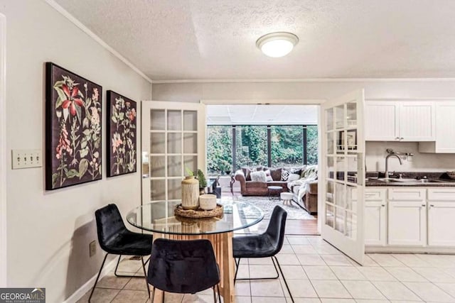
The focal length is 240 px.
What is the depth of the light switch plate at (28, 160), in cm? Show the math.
Endpoints: (11, 159), (42, 159)
Real size ≈ 19.3 cm
Size in pixels = 42 − 11 = 31 px
Distance from the camera = focal length × real size ÷ size in pixels = 240 × 19.3 ÷ 31 = 149.4 cm
